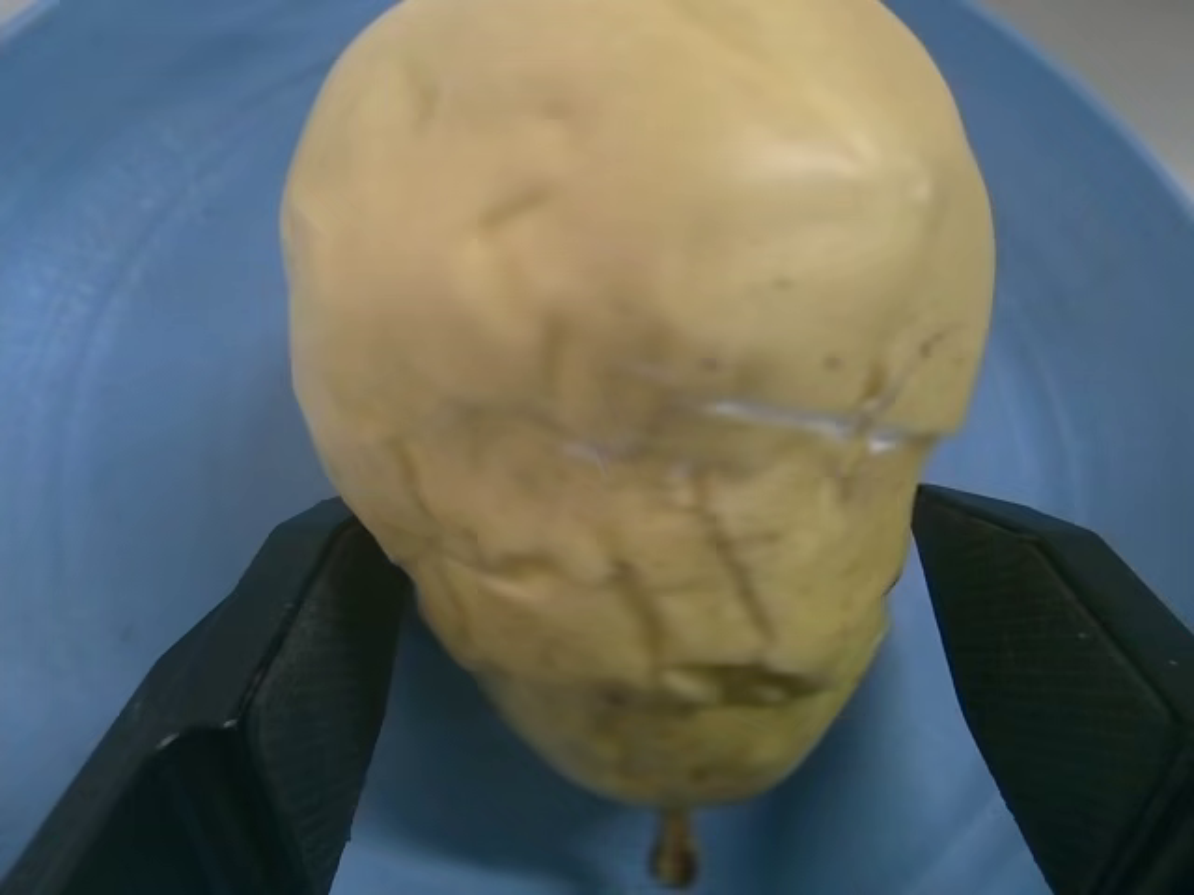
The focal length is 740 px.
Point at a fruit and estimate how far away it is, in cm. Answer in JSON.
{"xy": [635, 371], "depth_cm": 5.7}
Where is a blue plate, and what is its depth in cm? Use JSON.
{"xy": [150, 371], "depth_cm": 10.5}
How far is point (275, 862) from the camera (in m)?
0.062
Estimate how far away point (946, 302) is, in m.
0.064
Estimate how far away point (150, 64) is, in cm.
10.8
